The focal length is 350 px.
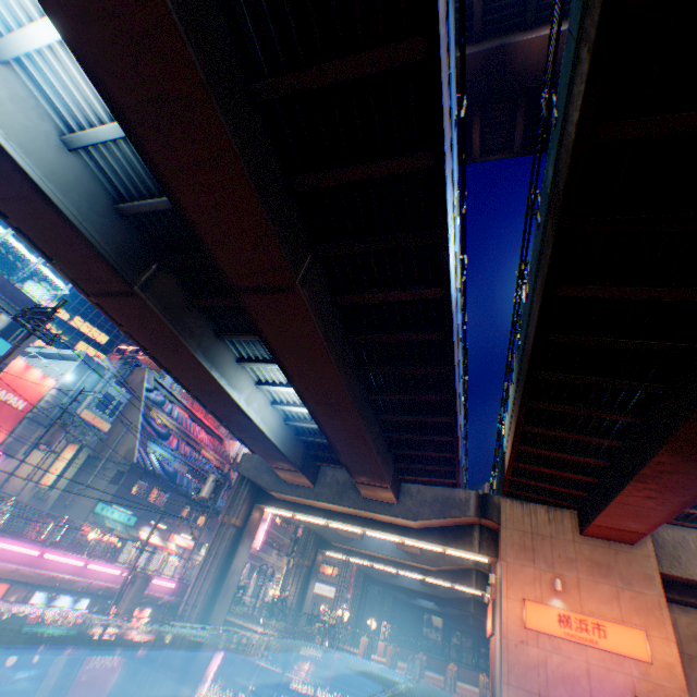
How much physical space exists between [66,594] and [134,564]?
8.42ft

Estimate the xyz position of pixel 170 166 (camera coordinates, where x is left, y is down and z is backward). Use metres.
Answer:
(3.46, -3.55, -6.77)

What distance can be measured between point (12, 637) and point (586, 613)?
1974 cm

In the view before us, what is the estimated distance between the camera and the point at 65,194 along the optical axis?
8.55 metres

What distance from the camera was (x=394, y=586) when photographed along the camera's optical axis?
1933 inches

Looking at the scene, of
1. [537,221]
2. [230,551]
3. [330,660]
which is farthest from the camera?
[230,551]

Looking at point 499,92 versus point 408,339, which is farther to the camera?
point 499,92

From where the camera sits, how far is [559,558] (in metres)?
16.6

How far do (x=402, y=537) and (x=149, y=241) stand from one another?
20041mm

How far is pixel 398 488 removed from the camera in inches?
810

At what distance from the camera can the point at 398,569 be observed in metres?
31.8

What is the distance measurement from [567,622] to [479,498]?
617 centimetres

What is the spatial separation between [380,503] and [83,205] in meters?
19.4

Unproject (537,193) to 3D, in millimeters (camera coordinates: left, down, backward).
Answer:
(-5570, -4575, -10273)

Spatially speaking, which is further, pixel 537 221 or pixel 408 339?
pixel 408 339

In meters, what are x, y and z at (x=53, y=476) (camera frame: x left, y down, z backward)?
(21.15, 9.19, -25.02)

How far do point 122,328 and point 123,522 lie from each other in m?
22.6

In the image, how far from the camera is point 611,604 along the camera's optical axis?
15125 mm

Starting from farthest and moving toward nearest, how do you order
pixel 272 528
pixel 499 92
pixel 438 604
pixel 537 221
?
pixel 438 604
pixel 272 528
pixel 499 92
pixel 537 221

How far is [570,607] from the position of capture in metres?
15.4

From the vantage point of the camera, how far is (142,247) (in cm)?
1052

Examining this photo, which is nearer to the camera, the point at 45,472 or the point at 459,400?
the point at 459,400

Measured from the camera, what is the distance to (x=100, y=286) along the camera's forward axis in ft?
35.1
